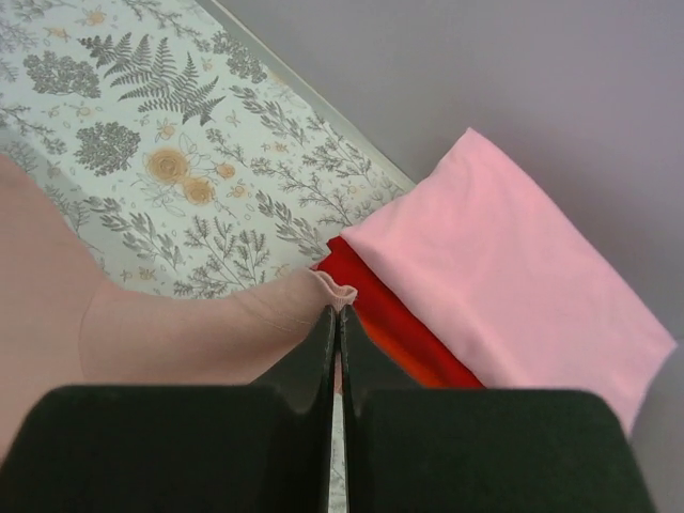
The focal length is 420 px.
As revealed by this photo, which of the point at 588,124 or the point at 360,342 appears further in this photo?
the point at 588,124

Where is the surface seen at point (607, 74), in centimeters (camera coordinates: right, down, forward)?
(21.0, -14.8, 32.9)

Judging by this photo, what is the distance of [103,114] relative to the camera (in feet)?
1.40

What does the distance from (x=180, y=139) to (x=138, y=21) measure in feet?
0.51

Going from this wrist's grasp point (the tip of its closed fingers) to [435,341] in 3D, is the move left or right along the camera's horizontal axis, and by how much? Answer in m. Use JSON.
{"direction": "right", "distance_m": 0.069}

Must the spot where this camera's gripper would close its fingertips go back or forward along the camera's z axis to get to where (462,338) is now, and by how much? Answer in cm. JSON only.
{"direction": "forward", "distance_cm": 13.8}

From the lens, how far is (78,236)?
0.38 meters

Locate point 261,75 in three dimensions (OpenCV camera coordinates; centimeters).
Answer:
(-9.7, -22.3, 50.2)

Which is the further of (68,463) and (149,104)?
(149,104)

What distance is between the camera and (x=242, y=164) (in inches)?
18.03

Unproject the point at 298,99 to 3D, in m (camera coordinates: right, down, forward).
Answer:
(-0.053, -0.196, 0.508)

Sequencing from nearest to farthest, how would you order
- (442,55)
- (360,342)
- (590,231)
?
1. (360,342)
2. (442,55)
3. (590,231)

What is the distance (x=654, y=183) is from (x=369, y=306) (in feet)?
0.91

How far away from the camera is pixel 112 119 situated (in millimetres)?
428

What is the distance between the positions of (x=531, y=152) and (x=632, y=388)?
23.0cm

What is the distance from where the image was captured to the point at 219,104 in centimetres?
47.2

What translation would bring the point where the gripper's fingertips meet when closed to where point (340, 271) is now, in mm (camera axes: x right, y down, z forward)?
(0, -11, 183)

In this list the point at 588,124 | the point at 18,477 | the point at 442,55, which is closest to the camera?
the point at 18,477

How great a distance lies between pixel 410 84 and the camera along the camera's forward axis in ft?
1.47

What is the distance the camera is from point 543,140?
1.313ft

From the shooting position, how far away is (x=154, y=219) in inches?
16.15

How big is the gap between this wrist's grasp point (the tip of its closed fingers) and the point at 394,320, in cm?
17.0

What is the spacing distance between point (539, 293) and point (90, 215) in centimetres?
40.2

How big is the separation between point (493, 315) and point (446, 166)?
0.459 feet

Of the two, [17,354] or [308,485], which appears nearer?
[308,485]

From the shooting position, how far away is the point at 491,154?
0.38m

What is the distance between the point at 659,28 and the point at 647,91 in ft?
0.15
